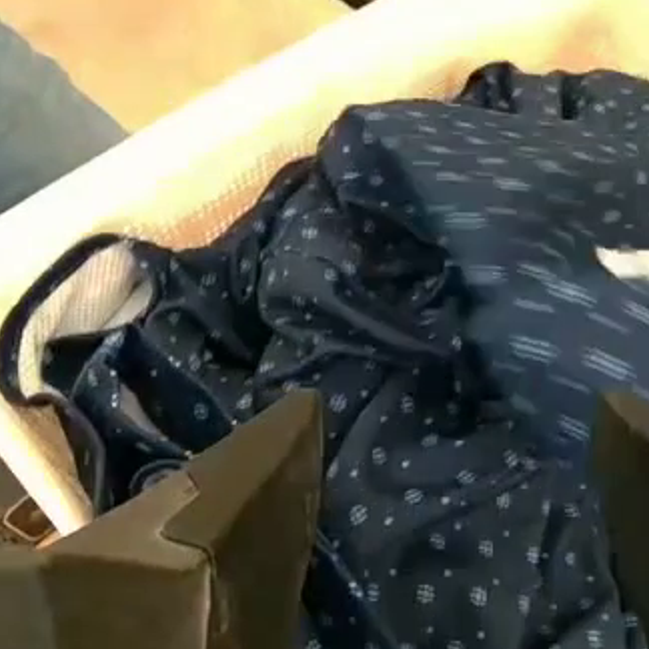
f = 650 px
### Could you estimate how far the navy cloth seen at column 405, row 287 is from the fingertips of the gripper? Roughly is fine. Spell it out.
ten centimetres

